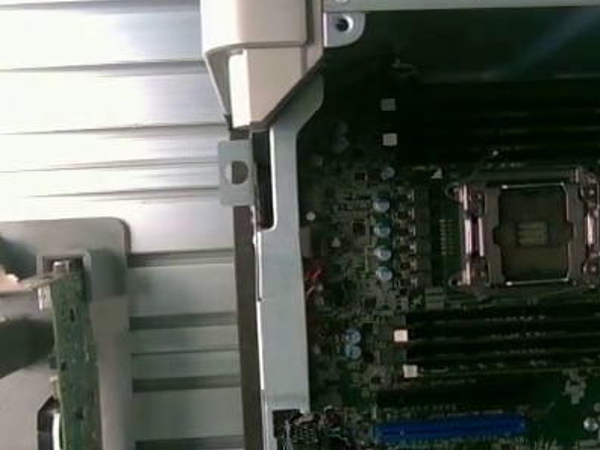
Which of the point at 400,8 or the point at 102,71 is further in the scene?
the point at 102,71

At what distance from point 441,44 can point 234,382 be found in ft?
0.757

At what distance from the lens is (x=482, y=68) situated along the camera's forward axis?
34.4cm

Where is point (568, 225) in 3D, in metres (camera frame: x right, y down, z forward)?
(0.163, 0.000, 0.364)

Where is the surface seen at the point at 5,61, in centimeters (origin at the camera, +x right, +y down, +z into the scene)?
(-18.4, -10.2, 37.4)

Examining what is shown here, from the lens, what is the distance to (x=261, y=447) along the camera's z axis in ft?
1.162

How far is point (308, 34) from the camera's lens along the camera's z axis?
213 millimetres

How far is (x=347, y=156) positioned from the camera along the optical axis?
36.1cm

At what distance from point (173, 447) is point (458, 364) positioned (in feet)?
0.609

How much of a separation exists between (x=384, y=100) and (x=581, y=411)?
22.7cm

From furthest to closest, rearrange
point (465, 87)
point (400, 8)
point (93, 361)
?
point (465, 87) > point (93, 361) > point (400, 8)

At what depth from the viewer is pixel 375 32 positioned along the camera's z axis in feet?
0.753

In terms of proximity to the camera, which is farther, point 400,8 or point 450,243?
point 450,243

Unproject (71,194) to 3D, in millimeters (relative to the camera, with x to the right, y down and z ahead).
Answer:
(-143, -19, 373)

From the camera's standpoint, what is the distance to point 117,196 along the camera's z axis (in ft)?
1.227

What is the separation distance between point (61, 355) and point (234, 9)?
0.605 ft

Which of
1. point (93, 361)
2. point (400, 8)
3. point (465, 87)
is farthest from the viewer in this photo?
point (465, 87)

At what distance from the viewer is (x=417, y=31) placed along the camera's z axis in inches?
9.82

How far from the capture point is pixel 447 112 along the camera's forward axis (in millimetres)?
362

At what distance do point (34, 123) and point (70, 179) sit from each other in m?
0.042

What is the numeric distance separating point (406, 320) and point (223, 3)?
0.216 meters

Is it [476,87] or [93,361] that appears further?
[476,87]

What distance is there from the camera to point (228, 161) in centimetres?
22.4
